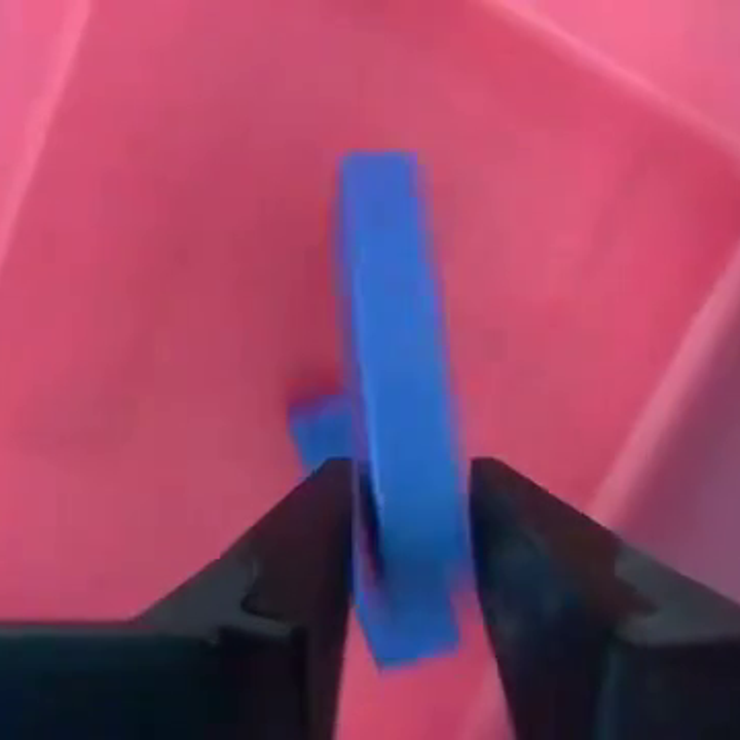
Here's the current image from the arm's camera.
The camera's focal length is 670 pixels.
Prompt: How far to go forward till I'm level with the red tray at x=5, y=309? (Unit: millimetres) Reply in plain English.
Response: 57 mm along the approach axis.

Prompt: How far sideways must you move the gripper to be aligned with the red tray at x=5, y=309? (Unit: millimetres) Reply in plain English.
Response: Just about 94 mm to the left.

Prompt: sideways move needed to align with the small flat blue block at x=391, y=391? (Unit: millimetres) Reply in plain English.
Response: Roughly 5 mm to the left for the small flat blue block at x=391, y=391.

